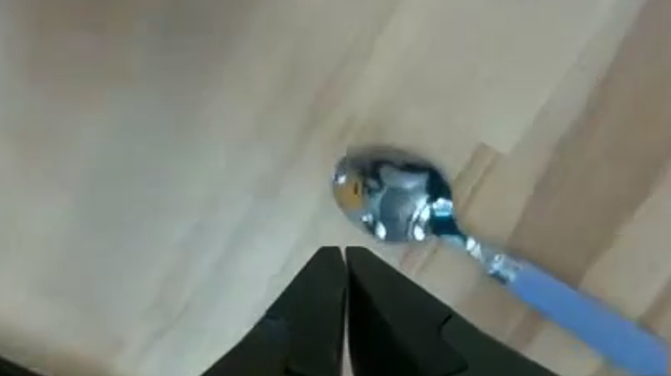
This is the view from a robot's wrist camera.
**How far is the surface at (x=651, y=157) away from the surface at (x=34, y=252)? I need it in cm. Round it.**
Somewhere around 24 centimetres.

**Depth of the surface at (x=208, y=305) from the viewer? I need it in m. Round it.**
That's 0.21 metres.

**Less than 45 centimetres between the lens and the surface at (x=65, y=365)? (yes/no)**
Yes.

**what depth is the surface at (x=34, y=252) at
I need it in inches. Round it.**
About 8 inches.

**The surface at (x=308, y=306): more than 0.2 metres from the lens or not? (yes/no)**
No.

